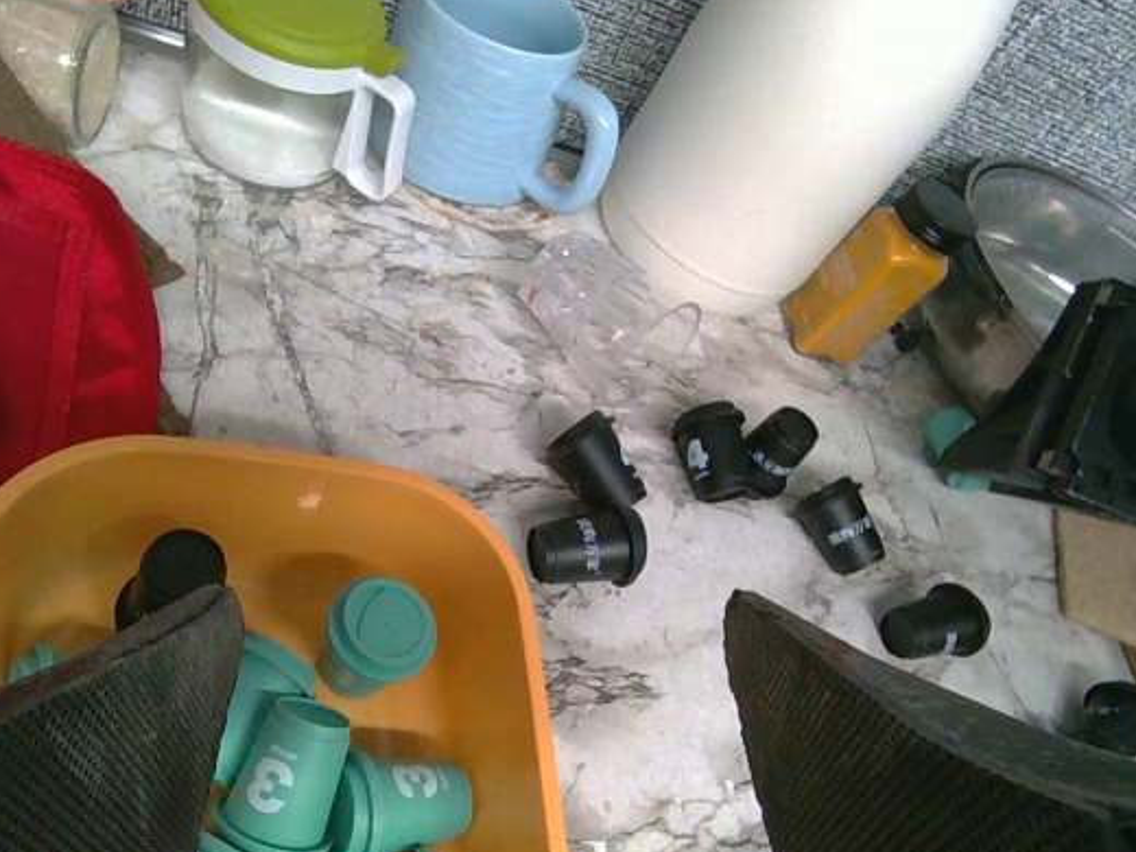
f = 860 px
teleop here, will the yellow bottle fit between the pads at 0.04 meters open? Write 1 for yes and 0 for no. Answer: 0
